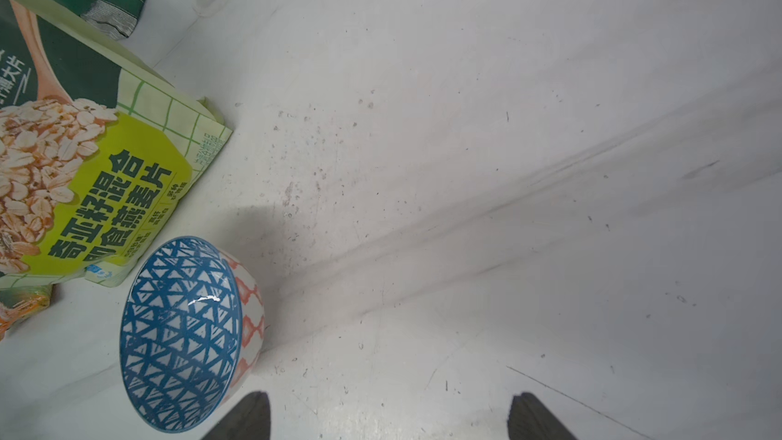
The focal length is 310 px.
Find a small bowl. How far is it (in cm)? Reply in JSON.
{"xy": [191, 336], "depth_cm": 24.5}
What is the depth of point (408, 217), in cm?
21.9
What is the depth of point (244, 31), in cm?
32.0
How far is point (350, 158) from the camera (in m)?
0.245
